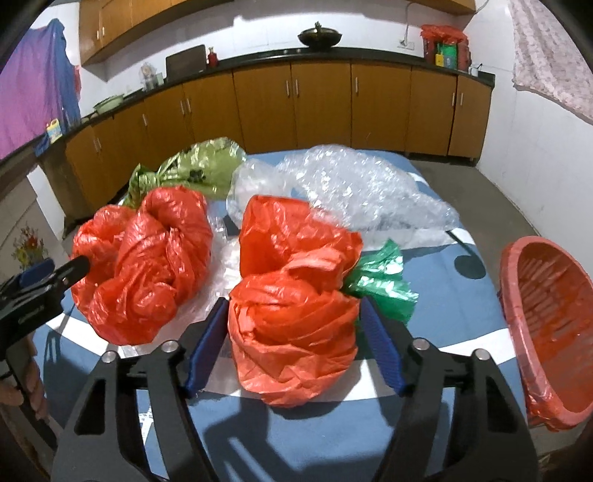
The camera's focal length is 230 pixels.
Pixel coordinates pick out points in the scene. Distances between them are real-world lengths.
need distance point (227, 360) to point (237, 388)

2.2 centimeters.

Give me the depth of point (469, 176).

133.8 centimeters.

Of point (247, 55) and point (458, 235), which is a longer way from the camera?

Point (247, 55).

